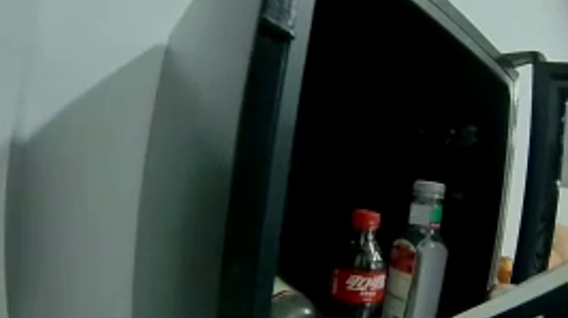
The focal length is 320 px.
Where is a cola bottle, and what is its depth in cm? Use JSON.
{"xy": [359, 276], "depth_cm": 31.9}
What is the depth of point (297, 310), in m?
0.323
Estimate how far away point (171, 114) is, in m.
0.322
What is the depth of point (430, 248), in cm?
38.4
